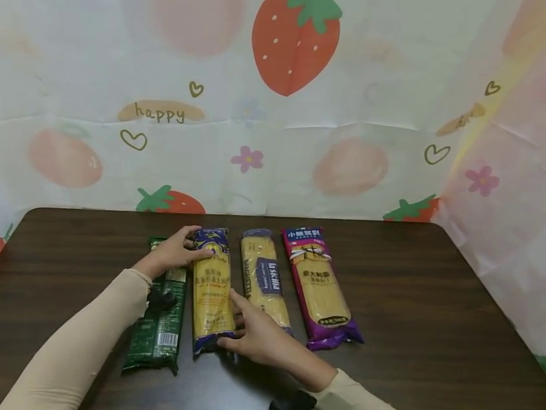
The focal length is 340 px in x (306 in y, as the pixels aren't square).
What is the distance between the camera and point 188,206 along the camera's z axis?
0.791 m

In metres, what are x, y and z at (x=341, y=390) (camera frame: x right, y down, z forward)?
(0.084, 0.258, 0.444)

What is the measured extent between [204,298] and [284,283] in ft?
0.601

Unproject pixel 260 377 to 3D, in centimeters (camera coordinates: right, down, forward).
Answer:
(-2.1, 30.8, 54.9)

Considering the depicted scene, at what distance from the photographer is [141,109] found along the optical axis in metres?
0.598

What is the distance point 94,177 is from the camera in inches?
27.57

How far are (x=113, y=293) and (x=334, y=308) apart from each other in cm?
38.1

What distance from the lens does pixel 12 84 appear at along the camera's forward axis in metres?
0.539

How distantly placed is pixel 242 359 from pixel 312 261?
25.6 centimetres

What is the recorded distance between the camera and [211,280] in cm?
62.4

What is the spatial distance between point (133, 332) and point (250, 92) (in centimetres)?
50.3

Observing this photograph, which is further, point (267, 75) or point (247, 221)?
point (247, 221)

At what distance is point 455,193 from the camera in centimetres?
86.2

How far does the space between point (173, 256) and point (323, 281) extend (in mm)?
295

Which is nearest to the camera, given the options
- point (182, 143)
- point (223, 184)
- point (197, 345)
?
point (197, 345)

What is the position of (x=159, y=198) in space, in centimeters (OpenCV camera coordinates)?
(-26.7, -1.6, 77.2)

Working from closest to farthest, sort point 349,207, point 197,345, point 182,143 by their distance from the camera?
point 197,345 < point 182,143 < point 349,207

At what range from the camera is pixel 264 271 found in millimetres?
673

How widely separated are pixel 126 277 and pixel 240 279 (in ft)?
0.873

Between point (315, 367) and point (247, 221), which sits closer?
point (315, 367)

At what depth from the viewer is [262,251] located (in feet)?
2.339

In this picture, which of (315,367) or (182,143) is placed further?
(182,143)

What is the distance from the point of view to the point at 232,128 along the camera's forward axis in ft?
2.198
